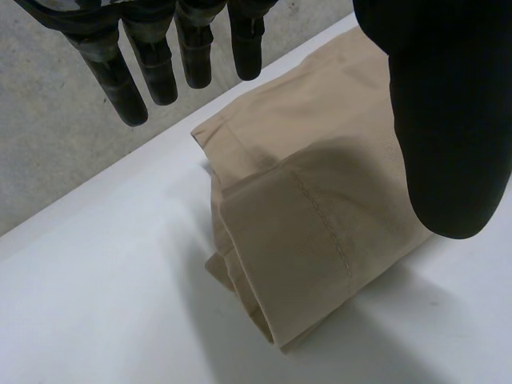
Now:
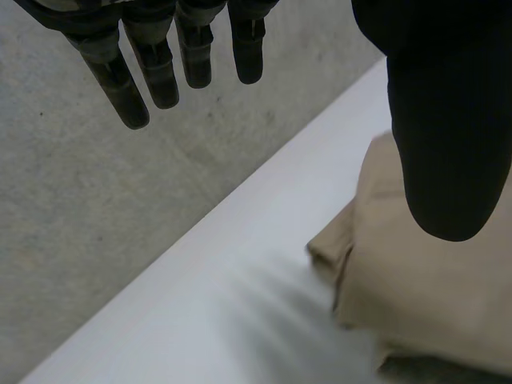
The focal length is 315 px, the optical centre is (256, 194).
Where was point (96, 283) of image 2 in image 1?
[98, 146]
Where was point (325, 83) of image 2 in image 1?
out of view
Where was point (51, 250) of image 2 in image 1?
[55, 102]
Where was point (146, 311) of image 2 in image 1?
[147, 169]
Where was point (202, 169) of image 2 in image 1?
[216, 49]
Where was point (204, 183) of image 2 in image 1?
[217, 65]
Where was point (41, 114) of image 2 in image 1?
out of view
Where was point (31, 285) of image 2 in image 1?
[34, 133]
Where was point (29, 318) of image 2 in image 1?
[31, 166]
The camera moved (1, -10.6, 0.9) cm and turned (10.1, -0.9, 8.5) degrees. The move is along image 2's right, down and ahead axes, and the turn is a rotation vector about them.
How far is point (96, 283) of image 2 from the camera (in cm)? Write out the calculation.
In image 1: (98, 146)
Lens distortion: small
Without the rotation = (98, 146) rotated by (-10.1, 0.9, -8.5) degrees = (104, 225)
Disparity in y = 225 - 283 = -58 px
Pixels from centre = 225 - 194 = 31 px
Depth = (focal length * move down - pixels from centre * move ahead) / disparity = (315 * (-10.6) - 31 * 0.9) / (-58) = (-3339 - 27.9) / (-58) = -3366.9 / (-58) = 58.1 cm
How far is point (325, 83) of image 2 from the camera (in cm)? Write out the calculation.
In image 1: out of view, so can't triangulate
Depth: about 76.2 cm
